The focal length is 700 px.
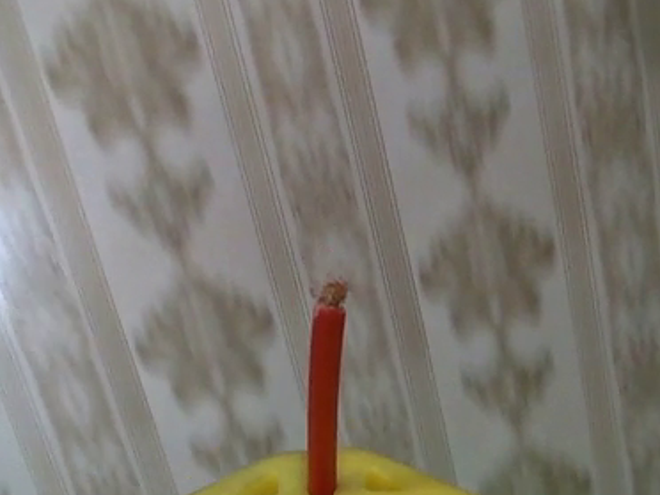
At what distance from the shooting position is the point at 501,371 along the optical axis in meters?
0.355

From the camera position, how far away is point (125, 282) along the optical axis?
1.063 feet

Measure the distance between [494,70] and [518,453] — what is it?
0.197 metres

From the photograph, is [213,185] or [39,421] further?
[39,421]

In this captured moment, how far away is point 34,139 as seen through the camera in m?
0.303

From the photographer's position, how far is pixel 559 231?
0.339 meters

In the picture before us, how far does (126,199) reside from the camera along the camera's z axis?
12.36 inches

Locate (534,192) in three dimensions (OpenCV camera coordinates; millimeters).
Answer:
(98, -26, 333)

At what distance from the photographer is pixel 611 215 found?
0.340 meters

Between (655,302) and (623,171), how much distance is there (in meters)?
0.071

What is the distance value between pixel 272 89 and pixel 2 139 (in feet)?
0.400

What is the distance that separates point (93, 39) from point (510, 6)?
0.608 feet

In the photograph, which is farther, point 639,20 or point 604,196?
point 604,196

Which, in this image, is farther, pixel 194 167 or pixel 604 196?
pixel 604 196

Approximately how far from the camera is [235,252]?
1.069 feet

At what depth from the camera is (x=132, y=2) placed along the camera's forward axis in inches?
11.51

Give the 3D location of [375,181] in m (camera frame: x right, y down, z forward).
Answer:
(0.021, -0.031, 0.324)

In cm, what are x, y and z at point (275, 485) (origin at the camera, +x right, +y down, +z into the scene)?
(-0.6, 2.8, 8.3)

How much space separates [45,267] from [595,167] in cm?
26.4

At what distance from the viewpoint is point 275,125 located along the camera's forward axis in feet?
1.024

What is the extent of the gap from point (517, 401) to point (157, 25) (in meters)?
0.254
